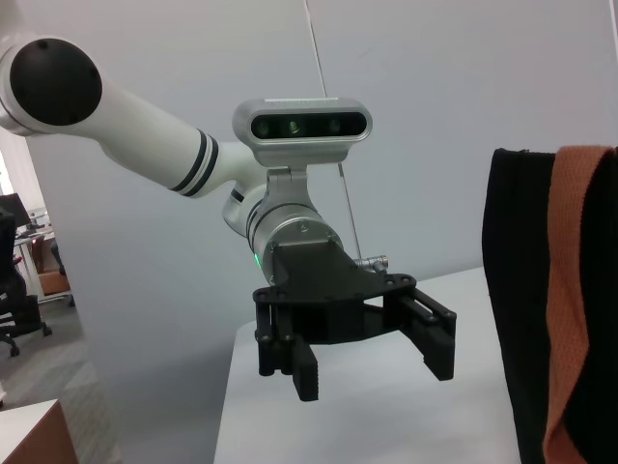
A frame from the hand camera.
**Question:** How much distance separates the camera from the spot at pixel (479, 330)?
(A) 39.9 centimetres
(B) 62.9 centimetres
**Answer:** (B) 62.9 centimetres

**Question:** Depth estimate for the spot at pixel (355, 245), please.
(A) 84.2 centimetres
(B) 123.0 centimetres
**Answer:** (A) 84.2 centimetres

**Question:** Need depth of the spot at pixel (195, 414) from the camera.
(A) 34.7 centimetres
(B) 85.3 centimetres
(C) 54.4 centimetres
**Answer:** (B) 85.3 centimetres

**Question:** For this image, determine the depth of the spot at pixel (8, 318).
(A) 1547.8 centimetres
(B) 2965.9 centimetres
(C) 807.8 centimetres
(D) 421.5 centimetres
**Answer:** (D) 421.5 centimetres

**Question:** the depth at the spot at pixel (439, 253)?
(A) 85.1 centimetres
(B) 40.1 centimetres
(C) 18.9 centimetres
**Answer:** (A) 85.1 centimetres

**Question:** In this picture, how far from the camera is the spot at pixel (356, 204)?
(A) 83.3 centimetres
(B) 39.3 centimetres
(C) 18.5 centimetres
(D) 176.8 centimetres
**Answer:** (A) 83.3 centimetres

**Question:** Is the spot at pixel (118, 144) less than 30 centimetres out from the lens?
(A) Yes
(B) No
**Answer:** (B) No

